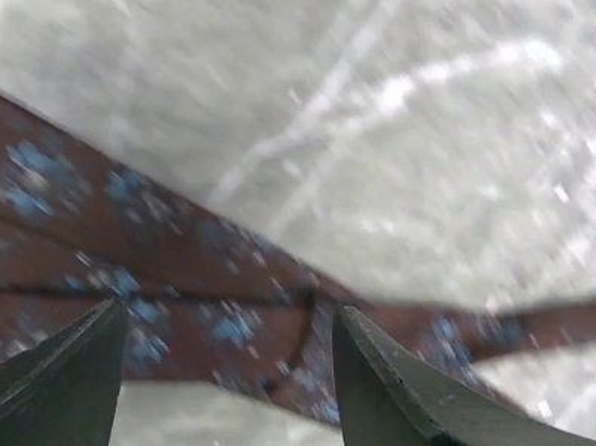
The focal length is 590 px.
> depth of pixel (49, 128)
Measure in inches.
around 7.9 in
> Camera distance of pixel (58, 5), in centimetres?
around 19.2 cm
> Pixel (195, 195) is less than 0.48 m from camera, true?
yep
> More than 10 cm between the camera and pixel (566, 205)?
yep
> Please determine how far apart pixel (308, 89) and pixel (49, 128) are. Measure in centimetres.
around 10.1 cm
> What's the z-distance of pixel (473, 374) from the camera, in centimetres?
around 33.6 cm
